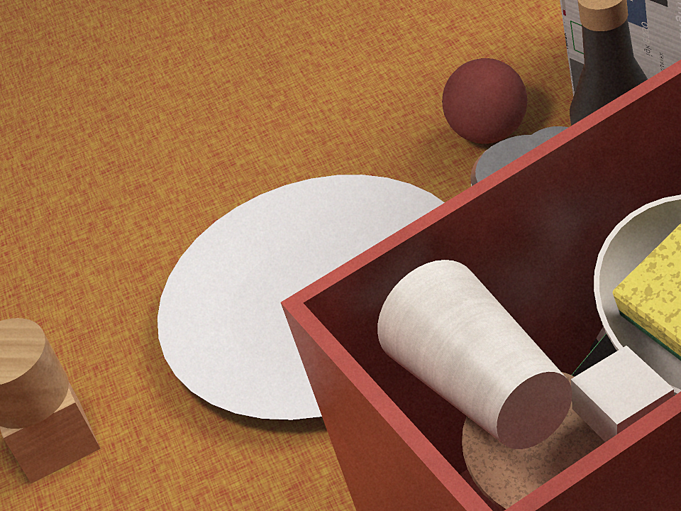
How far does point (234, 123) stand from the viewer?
129.3 centimetres

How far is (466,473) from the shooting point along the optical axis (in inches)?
38.45

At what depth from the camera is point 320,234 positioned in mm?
1164

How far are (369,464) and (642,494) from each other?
0.170m

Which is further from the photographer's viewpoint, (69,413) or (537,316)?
(69,413)

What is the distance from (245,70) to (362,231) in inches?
10.25

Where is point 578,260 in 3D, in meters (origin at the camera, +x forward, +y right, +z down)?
(0.922, 0.148, 0.003)

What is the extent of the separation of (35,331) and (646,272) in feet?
1.398

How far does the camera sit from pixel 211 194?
48.58 inches

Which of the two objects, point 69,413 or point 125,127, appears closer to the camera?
point 69,413

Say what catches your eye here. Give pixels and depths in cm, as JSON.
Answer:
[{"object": "block", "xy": [618, 392], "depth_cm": 77.8}]

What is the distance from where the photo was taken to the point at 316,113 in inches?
50.30

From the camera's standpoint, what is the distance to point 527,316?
92.5 centimetres

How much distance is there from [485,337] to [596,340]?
197mm

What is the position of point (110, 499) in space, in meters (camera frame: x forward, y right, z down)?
(1.031, -0.160, 0.169)

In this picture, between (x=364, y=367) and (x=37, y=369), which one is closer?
(x=364, y=367)

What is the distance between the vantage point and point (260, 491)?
3.303 ft

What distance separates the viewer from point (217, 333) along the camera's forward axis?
1.109 m
